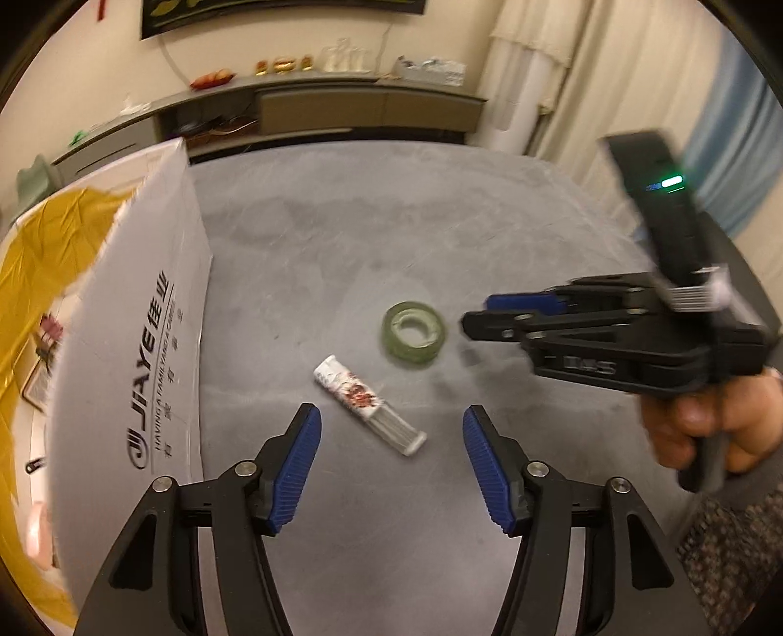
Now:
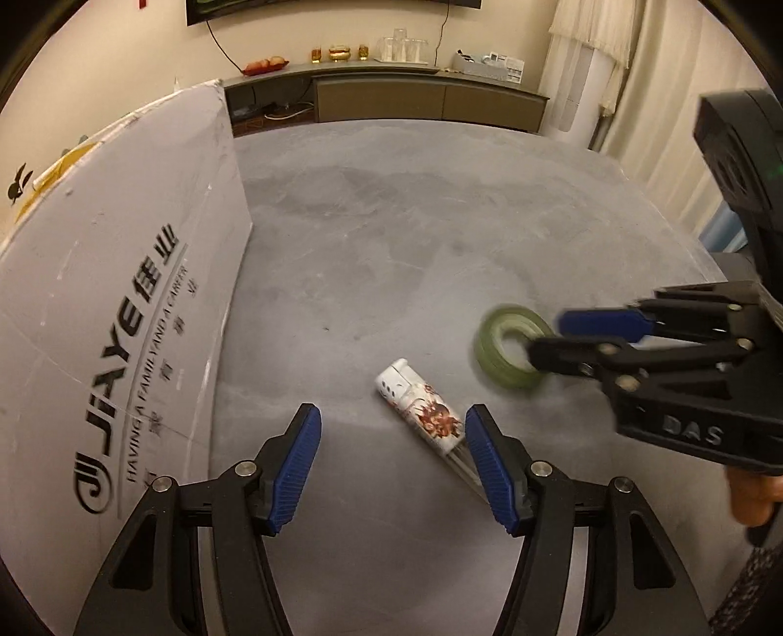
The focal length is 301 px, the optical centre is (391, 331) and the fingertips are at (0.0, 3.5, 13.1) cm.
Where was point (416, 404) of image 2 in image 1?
[343, 386]
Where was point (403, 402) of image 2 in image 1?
[333, 386]
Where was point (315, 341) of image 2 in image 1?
[269, 347]
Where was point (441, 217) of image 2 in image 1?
[364, 240]
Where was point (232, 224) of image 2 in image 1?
[199, 261]
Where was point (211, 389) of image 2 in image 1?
[196, 388]
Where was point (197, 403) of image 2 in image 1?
[190, 398]
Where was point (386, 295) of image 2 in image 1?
[320, 308]
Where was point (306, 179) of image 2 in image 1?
[253, 212]
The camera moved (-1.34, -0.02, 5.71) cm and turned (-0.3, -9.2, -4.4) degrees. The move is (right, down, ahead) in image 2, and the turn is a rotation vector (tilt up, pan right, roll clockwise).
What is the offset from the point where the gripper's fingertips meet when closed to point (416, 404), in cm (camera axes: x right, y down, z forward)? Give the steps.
In image 1: (343, 386)
Lens distortion: too large to triangulate
Depth ≈ 12.8 cm
Right of the camera = (x - centre x) × depth / focal length = (416 - 391) × 12.8 / 301 = 1.1 cm
Down from the camera = (y - centre y) × depth / focal length = (404 - 331) × 12.8 / 301 = 3.1 cm
Offset = (right, down, depth) - fingertips = (1.1, 3.1, 12.8) - (0.0, 3.5, 13.1) = (1.1, -0.4, -0.3) cm
Between the fingers? yes
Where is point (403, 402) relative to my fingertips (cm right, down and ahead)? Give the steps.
In image 1: (333, 386)
Lens distortion: too large to triangulate
Depth ≈ 13.0 cm
Right of the camera = (x - centre x) × depth / focal length = (403 - 391) × 13.0 / 301 = 0.5 cm
Down from the camera = (y - centre y) × depth / focal length = (402 - 331) × 13.0 / 301 = 3.1 cm
Offset = (right, down, depth) - fingertips = (0.5, 3.1, 13.0) - (0.0, 3.5, 13.1) = (0.5, -0.4, -0.1) cm
Between the fingers? yes
